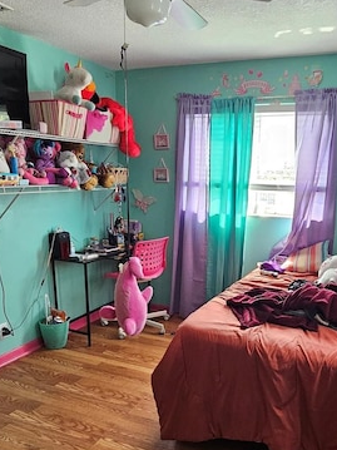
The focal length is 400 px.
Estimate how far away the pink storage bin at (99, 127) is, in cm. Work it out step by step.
Opposite edges: (84, 131), (119, 131)
Actual size ≈ 30.0 cm
Size in the image = 119 − 84 = 35 px
Depth = focal length × actual size / size in the image = 400 × 30.0 / 35 = 342.9 cm
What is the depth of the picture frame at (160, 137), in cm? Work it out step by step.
Opposite edges: (161, 124), (161, 150)
Actual size ≈ 26.4 cm
Size in the image = 150 − 124 = 26 px
Depth = focal length × actual size / size in the image = 400 × 26.4 / 26 = 406.2 cm
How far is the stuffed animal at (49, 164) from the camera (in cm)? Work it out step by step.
Opposite edges: (40, 139), (55, 183)
Actual size ≈ 36.4 cm
Size in the image = √((55 − 40)² + (183 − 139)²) = 46 px
Depth = focal length × actual size / size in the image = 400 × 36.4 / 46 = 316.5 cm
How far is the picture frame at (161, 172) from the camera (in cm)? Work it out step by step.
Opposite edges: (161, 158), (161, 183)
Actual size ≈ 25.3 cm
Size in the image = 183 − 158 = 25 px
Depth = focal length × actual size / size in the image = 400 × 25.3 / 25 = 404.8 cm
